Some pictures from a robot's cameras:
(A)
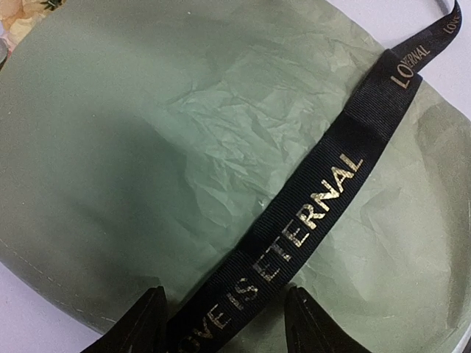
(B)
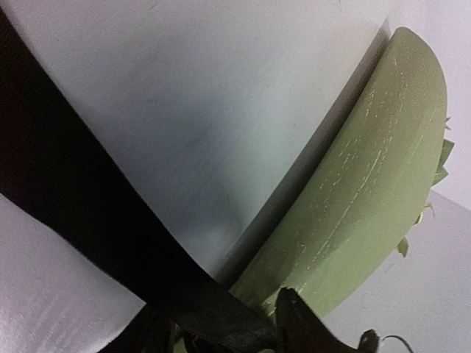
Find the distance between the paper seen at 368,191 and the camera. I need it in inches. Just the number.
4.4
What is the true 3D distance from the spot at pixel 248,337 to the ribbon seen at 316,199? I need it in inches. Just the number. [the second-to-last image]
2.5
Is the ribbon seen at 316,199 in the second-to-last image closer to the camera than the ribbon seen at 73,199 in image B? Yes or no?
no
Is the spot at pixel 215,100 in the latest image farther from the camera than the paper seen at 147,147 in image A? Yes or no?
no
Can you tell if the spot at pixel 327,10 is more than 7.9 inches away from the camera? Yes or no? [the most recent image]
no
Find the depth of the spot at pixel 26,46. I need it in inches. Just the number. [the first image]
3.7
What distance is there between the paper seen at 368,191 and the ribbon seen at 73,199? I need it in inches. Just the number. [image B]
4.8
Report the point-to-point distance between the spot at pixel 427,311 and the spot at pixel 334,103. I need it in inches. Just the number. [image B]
29.4
